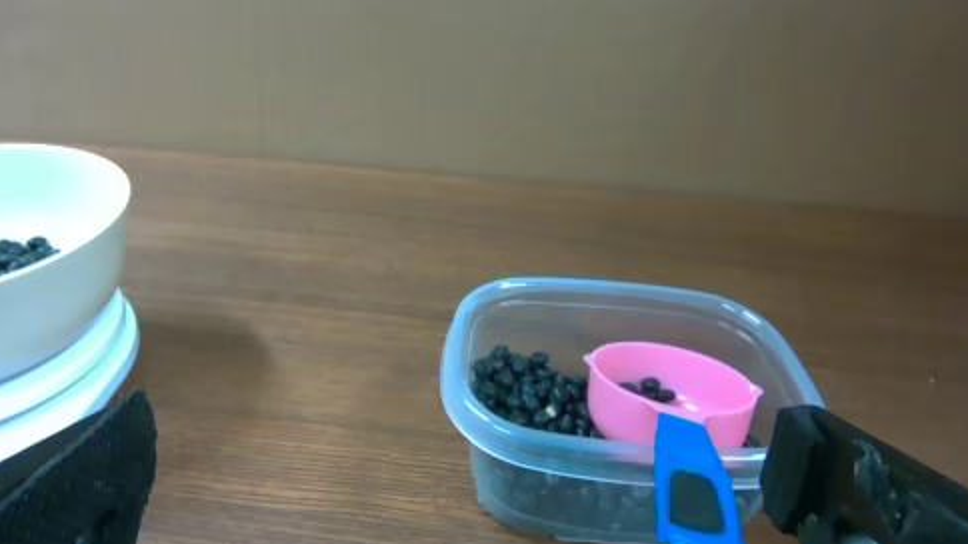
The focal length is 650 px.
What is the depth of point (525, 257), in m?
0.505
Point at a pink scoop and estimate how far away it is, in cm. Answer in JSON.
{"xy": [635, 361], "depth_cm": 32.5}
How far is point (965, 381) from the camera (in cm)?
40.6
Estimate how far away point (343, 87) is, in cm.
60.7
